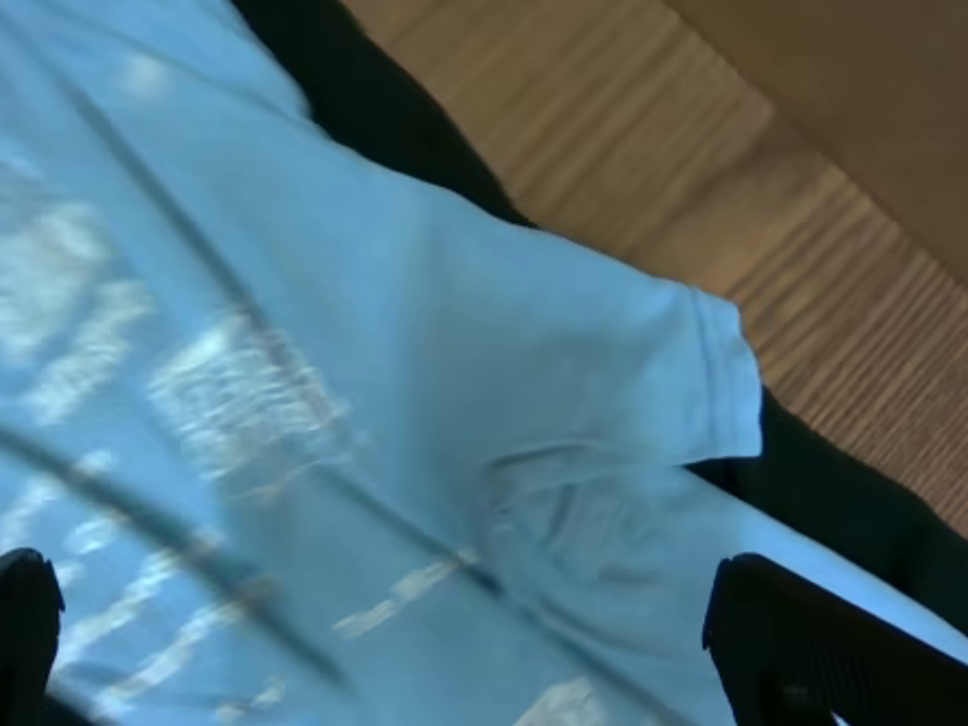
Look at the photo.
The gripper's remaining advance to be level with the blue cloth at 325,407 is 13.0 cm.
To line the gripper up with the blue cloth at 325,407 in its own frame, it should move 2.0 cm to the left and 4.8 cm down.
